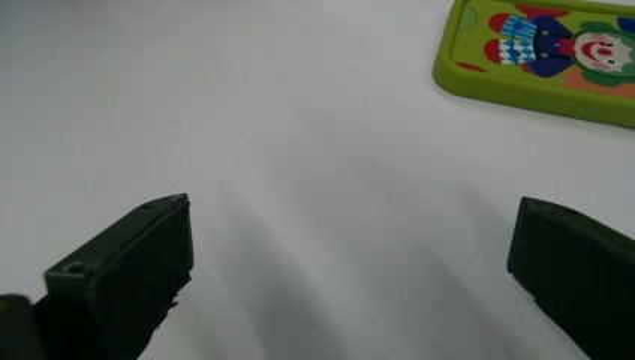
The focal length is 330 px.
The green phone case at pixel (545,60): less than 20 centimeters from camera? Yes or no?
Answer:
yes
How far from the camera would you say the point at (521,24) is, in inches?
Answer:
approx. 6.6 inches
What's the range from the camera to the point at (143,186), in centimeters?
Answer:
approx. 14.7 centimeters
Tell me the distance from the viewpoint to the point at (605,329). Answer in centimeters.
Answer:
approx. 6.3 centimeters
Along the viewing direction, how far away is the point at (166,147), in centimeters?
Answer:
approx. 15.8 centimeters
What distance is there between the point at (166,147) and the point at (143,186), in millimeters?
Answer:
approx. 22 millimeters
